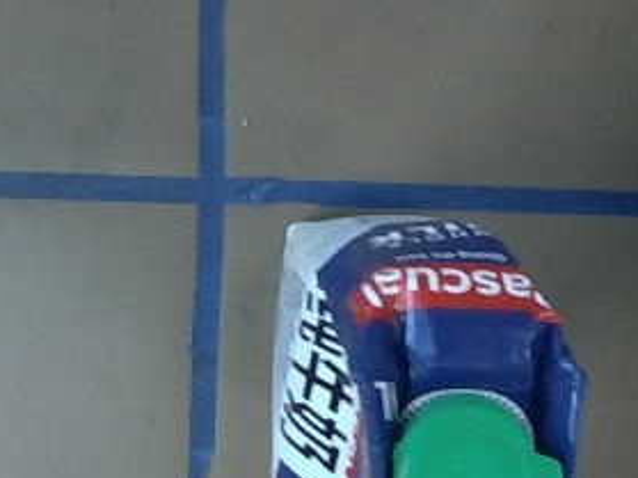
Distance of point column 120, row 424 from camera < 70 cm? Reply YES or NO. YES.
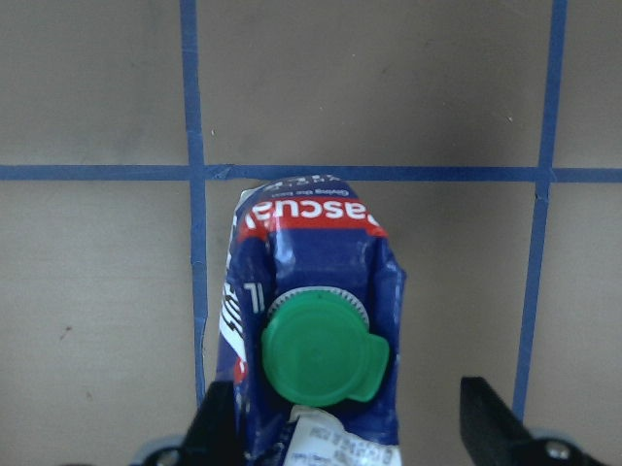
Distance of point column 201, row 66 from camera < 40 cm? Reply YES or NO. YES.
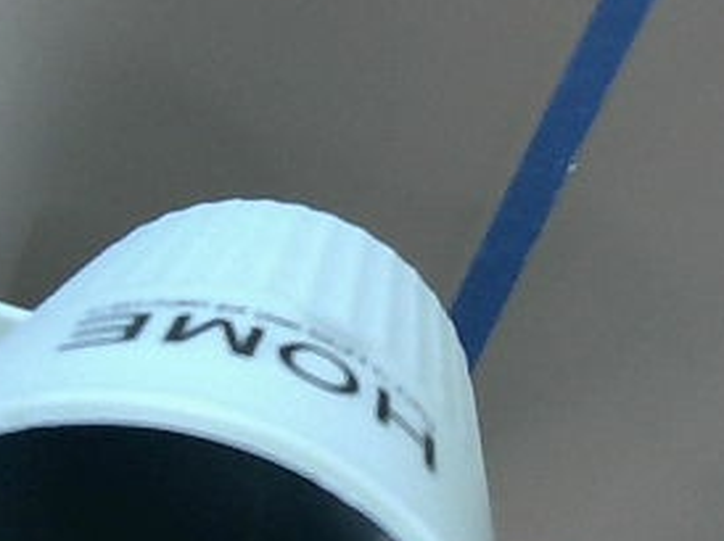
Distance of point column 38, row 149 from camera < 10 cm? Reply YES or NO. NO.
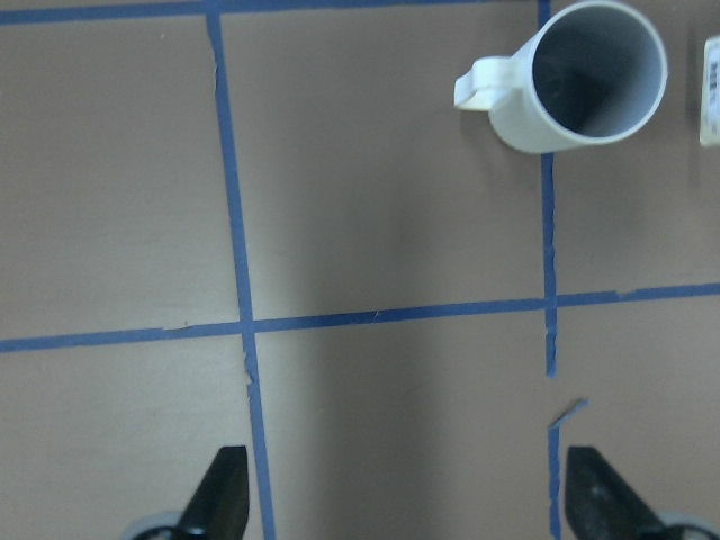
Distance of point column 196, row 241 from camera < 90 cm? Reply YES or NO. YES.
